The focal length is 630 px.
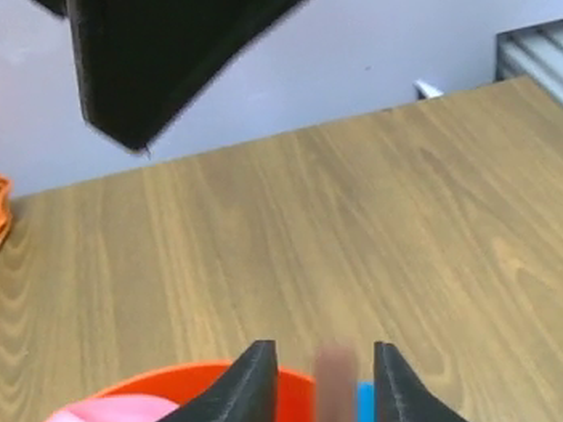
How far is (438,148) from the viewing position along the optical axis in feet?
1.51

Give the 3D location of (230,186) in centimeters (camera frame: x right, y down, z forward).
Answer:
(-3.5, -1.6, 45.8)

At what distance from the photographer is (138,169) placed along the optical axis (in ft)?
1.60

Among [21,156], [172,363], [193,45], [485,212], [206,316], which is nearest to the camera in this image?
[193,45]

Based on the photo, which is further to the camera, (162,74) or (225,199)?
(225,199)

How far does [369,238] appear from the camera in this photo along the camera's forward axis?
397 millimetres

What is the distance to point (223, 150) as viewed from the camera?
0.49 m

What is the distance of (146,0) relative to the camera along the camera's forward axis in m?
0.11

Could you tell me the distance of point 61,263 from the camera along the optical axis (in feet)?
1.38

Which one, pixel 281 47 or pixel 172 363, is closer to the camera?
pixel 172 363

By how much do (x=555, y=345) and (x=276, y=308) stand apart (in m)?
0.16

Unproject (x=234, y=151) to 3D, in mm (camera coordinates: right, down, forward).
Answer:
(-34, -44, 490)

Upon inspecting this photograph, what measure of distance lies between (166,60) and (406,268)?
0.920 feet

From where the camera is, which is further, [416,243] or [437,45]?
[437,45]

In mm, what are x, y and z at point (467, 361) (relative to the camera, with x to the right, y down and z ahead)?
(97, 79, 315)

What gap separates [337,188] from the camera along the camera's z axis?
0.44 m

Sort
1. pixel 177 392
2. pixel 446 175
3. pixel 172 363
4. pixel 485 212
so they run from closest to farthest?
pixel 177 392 → pixel 172 363 → pixel 485 212 → pixel 446 175

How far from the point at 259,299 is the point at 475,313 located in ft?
0.41

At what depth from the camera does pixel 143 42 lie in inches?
4.43

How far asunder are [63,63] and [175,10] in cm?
41.2

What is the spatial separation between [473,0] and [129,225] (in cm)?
34.3

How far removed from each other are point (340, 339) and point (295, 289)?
0.05 meters

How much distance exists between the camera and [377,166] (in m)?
0.45
